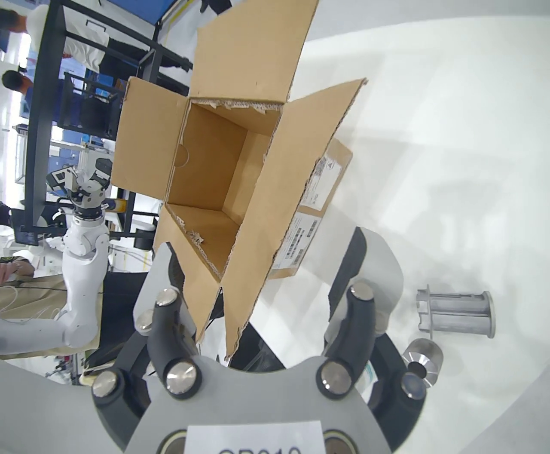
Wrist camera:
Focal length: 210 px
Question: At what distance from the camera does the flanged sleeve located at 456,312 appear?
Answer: Looks like 18.6 centimetres.

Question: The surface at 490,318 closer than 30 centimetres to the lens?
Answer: Yes.

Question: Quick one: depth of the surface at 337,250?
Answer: Maybe 33.5 centimetres.

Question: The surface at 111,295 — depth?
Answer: The surface at 111,295 sits about 85.1 centimetres away.

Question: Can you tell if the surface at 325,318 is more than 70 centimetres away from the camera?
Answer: No.

